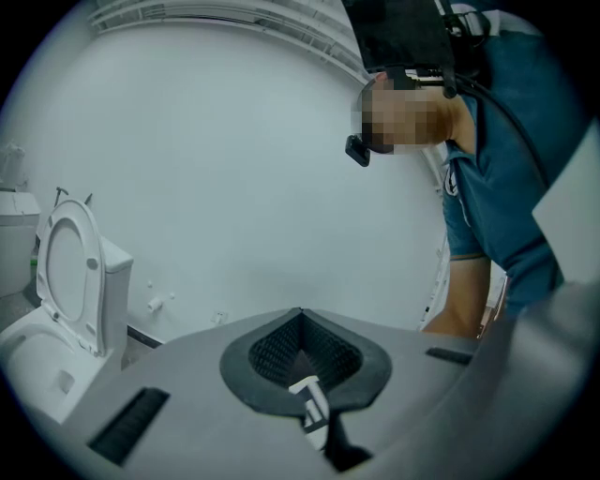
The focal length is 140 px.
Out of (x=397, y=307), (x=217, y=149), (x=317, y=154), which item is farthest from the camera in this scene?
(x=397, y=307)

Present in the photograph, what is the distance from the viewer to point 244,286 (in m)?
0.738

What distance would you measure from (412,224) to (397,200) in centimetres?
35.9

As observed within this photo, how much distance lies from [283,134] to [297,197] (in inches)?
15.95

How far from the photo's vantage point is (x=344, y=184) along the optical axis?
911 mm

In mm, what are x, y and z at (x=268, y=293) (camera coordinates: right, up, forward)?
(-179, -316, 789)

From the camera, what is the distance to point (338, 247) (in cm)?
93.3

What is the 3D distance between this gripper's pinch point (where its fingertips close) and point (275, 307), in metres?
0.801

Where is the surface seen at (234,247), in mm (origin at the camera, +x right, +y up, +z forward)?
(-340, -37, 710)

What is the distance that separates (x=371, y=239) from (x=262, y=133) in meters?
1.055

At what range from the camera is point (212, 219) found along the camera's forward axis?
2.164ft

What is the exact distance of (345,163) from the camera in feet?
2.957

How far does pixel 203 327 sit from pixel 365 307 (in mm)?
1205

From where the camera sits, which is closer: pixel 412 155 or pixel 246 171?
pixel 246 171

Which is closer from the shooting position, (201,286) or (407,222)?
(201,286)

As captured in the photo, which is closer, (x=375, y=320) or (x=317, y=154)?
(x=317, y=154)

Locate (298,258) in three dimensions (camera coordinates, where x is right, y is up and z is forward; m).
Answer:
(-0.004, -0.109, 0.838)

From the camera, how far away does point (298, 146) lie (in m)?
0.779

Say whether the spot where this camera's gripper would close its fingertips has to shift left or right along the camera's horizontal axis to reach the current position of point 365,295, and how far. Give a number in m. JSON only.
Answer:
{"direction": "right", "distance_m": 0.539}

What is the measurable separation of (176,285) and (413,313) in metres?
2.538

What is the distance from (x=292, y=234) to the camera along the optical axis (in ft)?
2.675

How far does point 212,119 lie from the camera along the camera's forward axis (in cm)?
58.3

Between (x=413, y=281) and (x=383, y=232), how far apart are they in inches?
36.03

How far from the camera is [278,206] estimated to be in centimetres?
77.4

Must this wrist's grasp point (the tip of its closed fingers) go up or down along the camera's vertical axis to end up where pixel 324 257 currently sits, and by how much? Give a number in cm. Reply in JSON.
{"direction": "down", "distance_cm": 5.9}

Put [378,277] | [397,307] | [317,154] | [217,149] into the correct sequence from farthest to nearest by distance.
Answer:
[397,307] > [378,277] > [317,154] > [217,149]

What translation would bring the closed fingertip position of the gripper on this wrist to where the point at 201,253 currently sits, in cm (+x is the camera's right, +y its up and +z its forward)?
(-51.8, -1.7, 53.9)
